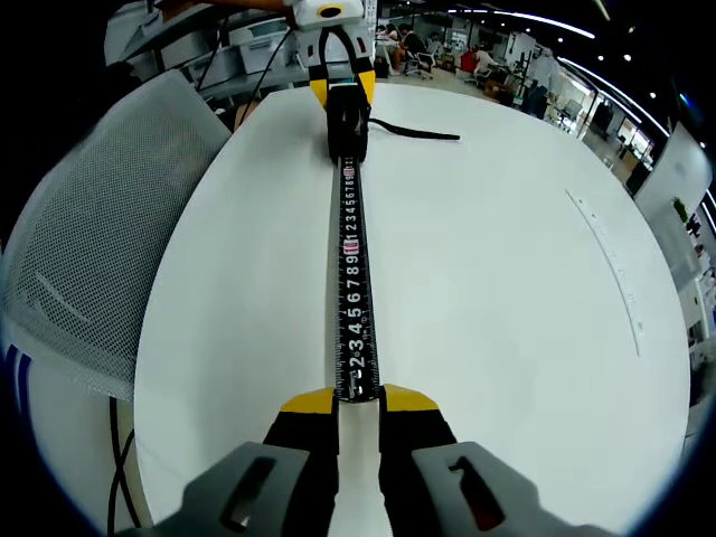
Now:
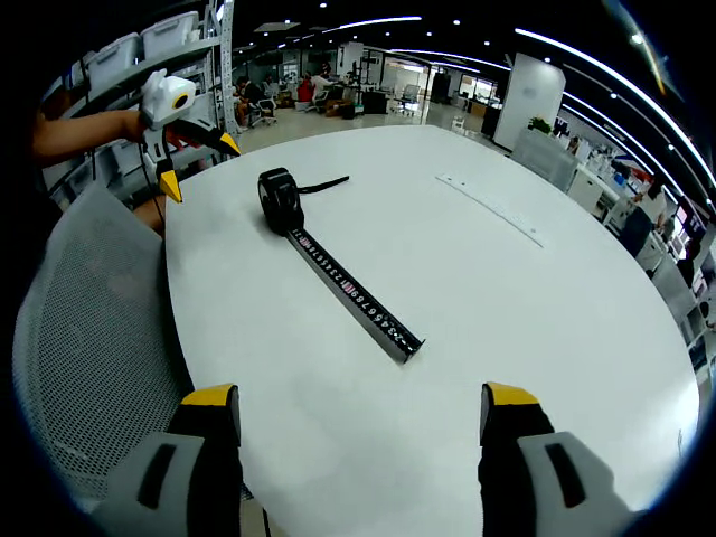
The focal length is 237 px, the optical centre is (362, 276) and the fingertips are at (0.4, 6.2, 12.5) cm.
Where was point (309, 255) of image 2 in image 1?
[340, 189]
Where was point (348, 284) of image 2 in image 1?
[354, 241]
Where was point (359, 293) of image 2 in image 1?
[358, 254]
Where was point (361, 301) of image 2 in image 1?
[351, 263]
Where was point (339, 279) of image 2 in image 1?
[350, 230]
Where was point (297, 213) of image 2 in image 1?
[359, 138]
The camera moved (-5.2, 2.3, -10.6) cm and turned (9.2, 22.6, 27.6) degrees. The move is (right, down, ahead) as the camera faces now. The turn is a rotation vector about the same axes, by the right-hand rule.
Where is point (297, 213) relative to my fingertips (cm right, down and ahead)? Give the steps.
Same point in image 1: (359, 138)
Lens distortion: large, but it has little effect on this depth
Corrected for the turn = (359, 138) rotated by (-9.2, -22.6, -27.6) degrees = (206, 210)
Shift in x = 206 − 297 = -91 px
Pixels from centre = 206 − 362 = -156 px
Depth = (focal length × move right − pixels from centre × move ahead) ÷ shift = (237 × (-5.2) − (-156) × (-10.6)) ÷ (-91) = (-1232.4 − 1653.6) ÷ (-91) = -2886 ÷ (-91) = 31.7 cm
Right of the camera ≈ -9.1 cm
Down from the camera ≈ -8.9 cm
Offset = (right, down, depth) − fingertips = (-9.1, -8.9, 31.7) − (0.4, 6.2, 12.5) = (-9.5, -15.1, 19.2) cm
Would closing now pinch that exact spot? no
